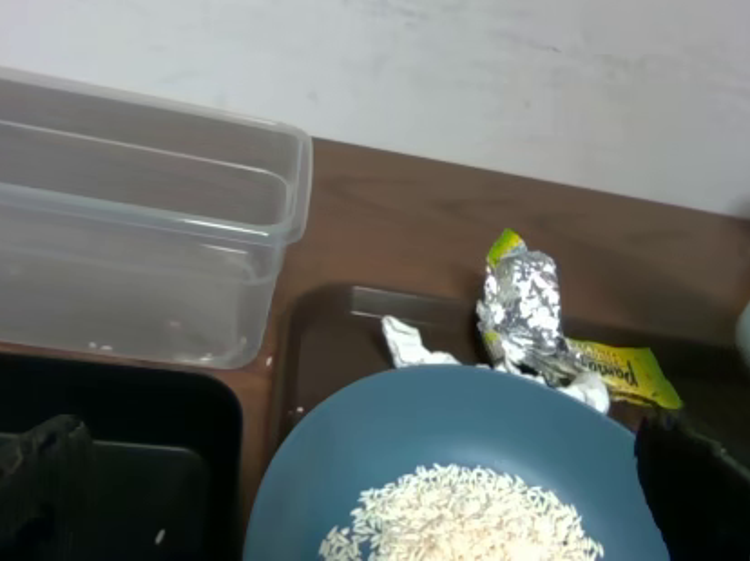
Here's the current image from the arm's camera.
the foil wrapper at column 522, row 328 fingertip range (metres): 0.28
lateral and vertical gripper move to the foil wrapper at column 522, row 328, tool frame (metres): right 0.10, then down 0.14
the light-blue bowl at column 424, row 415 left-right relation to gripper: right
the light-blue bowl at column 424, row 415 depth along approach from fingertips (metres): 0.15
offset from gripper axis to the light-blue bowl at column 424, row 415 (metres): right 0.03, then down 0.13
